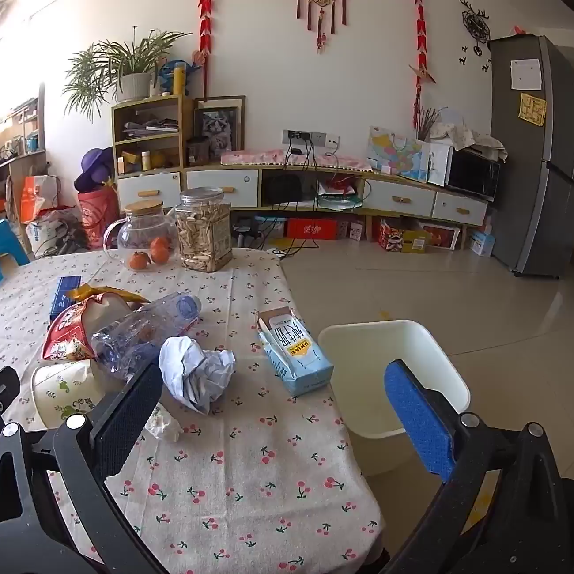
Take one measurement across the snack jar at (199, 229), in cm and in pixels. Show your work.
True span ≈ 10.2 cm
Endpoints: (177, 230), (230, 229)
Span in the image = √((230 - 177)² + (230 - 229)²) = 53 px
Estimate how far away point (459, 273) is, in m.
1.260
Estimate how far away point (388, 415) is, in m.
0.524
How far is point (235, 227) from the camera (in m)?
1.362
